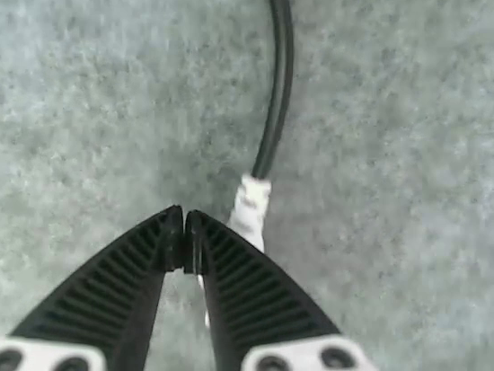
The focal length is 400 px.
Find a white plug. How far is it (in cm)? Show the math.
Position in the image: (253, 193)
Edges: (232, 210), (265, 214)
Size in the image = √((265 - 232)² + (214 - 210)²) = 33 px
Physical size ≈ 1.0 cm
Depth = focal length · physical size / size in the image = 400 · 1.0 / 33 = 12.1 cm
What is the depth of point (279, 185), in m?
0.124
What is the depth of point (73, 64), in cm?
11.1
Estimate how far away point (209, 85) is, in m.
0.114
